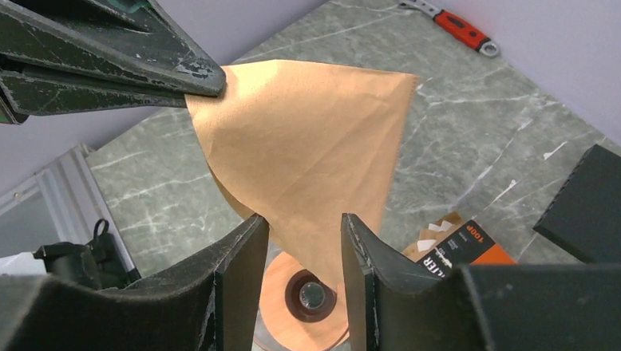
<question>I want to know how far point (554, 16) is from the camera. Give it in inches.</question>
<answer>Depth: 19.2 inches.</answer>
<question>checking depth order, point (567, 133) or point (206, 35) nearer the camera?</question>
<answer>Point (567, 133) is closest.</answer>
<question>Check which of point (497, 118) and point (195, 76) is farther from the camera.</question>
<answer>Point (497, 118) is the farther one.</answer>
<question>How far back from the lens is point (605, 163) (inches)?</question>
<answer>Depth: 19.0 inches.</answer>
